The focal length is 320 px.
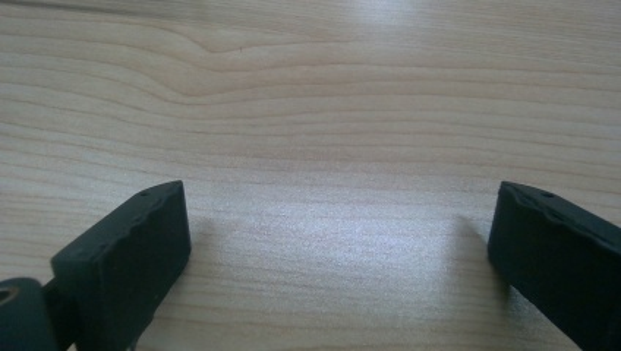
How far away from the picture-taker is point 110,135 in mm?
117

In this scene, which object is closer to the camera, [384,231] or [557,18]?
[384,231]

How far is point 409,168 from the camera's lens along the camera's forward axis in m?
0.111

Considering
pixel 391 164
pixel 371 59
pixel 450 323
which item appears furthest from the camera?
pixel 371 59

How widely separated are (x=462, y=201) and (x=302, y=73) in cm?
7.8

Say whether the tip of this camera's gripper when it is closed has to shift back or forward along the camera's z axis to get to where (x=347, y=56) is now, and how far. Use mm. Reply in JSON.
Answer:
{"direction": "forward", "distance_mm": 22}

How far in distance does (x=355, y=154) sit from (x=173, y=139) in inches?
2.62

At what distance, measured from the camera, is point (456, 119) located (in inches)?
4.76

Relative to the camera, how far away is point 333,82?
12.8cm

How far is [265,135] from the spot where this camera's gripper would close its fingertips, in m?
0.035

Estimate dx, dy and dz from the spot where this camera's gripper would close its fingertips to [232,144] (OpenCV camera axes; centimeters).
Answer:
(-3.7, -2.0, 0.3)

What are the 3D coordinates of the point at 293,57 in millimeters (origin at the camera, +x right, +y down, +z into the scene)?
(-7, -50, 134)

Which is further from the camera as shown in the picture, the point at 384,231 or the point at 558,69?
the point at 558,69

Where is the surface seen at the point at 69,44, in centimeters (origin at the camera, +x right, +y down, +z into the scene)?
(-10.5, -5.8, 13.8)

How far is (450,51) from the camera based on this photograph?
13.6cm

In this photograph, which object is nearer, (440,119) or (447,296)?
(447,296)

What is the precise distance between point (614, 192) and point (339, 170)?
3.70 inches

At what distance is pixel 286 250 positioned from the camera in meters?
0.099

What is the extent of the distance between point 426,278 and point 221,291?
0.201ft

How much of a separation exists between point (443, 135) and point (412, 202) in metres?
0.031

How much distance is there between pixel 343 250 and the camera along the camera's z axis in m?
0.099

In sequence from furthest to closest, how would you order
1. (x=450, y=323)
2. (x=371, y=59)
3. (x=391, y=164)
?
(x=371, y=59) > (x=391, y=164) > (x=450, y=323)

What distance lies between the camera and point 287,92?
0.412 feet

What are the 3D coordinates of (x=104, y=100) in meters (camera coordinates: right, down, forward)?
(-0.080, -0.030, 0.124)

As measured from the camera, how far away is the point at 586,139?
11.7cm

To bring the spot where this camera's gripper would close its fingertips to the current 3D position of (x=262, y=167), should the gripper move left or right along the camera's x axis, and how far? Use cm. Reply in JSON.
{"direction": "left", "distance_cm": 2.5}

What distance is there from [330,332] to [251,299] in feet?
0.080
